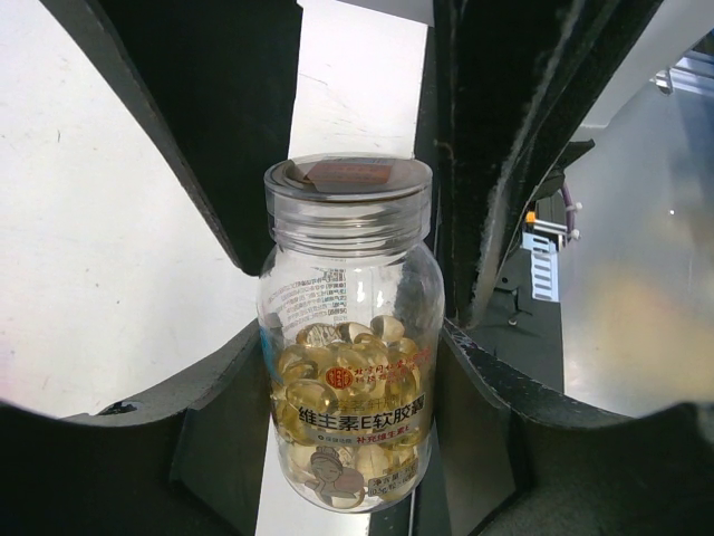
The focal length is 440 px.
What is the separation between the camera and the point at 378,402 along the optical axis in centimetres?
11.1

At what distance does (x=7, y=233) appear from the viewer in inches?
14.55

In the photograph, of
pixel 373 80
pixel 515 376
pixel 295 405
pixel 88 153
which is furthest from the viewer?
pixel 373 80

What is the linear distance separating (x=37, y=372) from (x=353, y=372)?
341mm

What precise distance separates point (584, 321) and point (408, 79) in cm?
33.3

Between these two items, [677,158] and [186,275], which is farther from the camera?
[677,158]

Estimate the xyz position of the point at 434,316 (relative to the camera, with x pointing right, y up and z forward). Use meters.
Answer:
(0.020, -0.011, 0.115)

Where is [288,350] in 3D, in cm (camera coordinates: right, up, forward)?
(-1.8, -1.9, 11.1)

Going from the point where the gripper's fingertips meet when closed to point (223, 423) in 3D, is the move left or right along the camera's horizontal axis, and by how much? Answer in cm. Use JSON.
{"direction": "left", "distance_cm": 2.6}

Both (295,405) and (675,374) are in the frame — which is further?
(675,374)

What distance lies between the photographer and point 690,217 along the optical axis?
514 mm

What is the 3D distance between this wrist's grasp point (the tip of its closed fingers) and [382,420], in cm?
4.2

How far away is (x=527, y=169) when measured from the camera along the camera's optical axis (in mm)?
89

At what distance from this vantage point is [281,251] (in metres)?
0.109

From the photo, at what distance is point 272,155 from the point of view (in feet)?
0.386

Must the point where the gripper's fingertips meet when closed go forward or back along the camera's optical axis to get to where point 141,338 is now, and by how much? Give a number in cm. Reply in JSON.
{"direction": "forward", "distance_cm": 20.8}

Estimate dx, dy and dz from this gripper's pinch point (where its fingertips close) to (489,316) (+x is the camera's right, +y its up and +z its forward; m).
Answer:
(0.125, -0.022, 0.267)

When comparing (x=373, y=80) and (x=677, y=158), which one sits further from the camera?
(x=677, y=158)

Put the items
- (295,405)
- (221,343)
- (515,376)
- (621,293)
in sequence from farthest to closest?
(621,293) → (221,343) → (295,405) → (515,376)

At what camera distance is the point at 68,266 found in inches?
14.52

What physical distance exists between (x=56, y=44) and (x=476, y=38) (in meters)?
0.553

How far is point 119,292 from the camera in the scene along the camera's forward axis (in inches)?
14.51

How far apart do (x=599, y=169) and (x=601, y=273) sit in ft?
0.453

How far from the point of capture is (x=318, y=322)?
10.6 cm

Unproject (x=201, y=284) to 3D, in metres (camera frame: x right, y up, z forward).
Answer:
(-0.139, -0.008, 0.383)

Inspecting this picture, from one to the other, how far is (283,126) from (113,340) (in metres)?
0.310

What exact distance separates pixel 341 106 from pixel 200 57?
1.367ft
